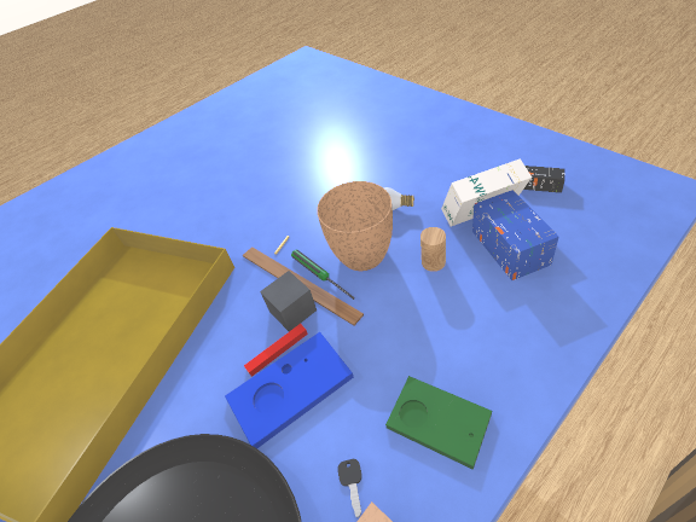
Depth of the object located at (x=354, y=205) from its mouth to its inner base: 8.2 cm
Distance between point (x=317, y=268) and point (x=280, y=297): 7.5 cm
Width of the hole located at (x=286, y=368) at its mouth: 1.1 cm
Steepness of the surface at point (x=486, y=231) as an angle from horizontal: 90°
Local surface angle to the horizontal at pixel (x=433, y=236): 0°
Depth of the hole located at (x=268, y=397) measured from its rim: 0.5 cm
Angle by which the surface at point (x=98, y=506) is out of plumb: 62°
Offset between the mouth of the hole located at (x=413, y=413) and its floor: 0.4 cm
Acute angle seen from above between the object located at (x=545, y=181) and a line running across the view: 18°
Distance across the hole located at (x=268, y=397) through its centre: 3.2 cm
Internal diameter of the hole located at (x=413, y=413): 2.7 cm
